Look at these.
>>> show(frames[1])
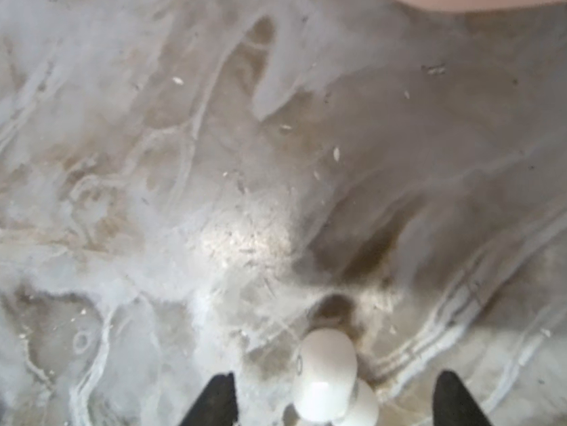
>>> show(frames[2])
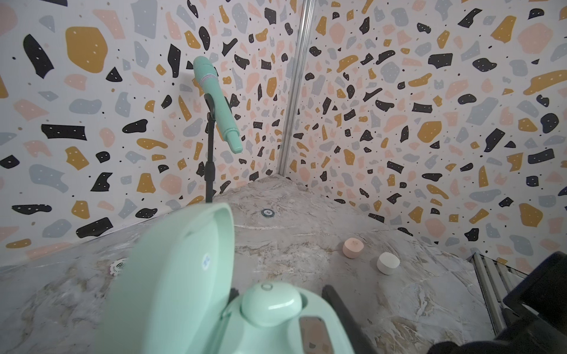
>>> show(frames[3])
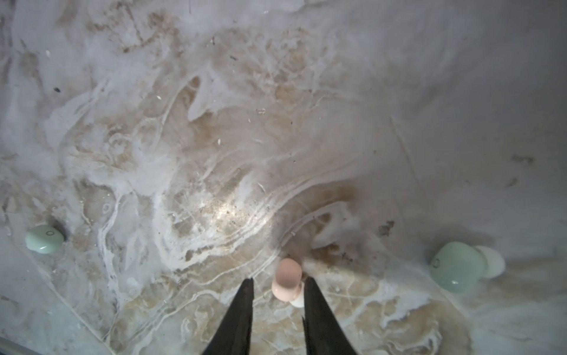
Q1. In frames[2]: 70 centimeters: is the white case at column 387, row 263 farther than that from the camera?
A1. No.

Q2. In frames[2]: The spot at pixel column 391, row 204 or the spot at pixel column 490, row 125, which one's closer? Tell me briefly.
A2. the spot at pixel column 490, row 125

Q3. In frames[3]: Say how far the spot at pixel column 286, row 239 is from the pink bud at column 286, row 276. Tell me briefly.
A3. They're about 1.8 centimeters apart.

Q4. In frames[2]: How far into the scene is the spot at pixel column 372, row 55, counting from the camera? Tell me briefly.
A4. Somewhere near 65.1 centimeters.

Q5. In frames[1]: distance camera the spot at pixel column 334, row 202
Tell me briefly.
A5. About 10.7 centimeters.

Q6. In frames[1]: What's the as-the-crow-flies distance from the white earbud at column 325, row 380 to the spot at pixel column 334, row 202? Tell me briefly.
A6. I get 4.0 centimeters.

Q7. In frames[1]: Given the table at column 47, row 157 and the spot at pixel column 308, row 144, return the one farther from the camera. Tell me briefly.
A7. The table at column 47, row 157, by depth.

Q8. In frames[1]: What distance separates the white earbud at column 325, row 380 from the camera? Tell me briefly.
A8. Close to 11.6 centimeters.

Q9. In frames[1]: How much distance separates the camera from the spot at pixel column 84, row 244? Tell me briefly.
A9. 13.6 centimeters.

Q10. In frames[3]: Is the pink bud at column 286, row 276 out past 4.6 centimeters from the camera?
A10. Yes.

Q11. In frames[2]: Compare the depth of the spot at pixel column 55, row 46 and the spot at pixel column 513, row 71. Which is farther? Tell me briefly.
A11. the spot at pixel column 513, row 71

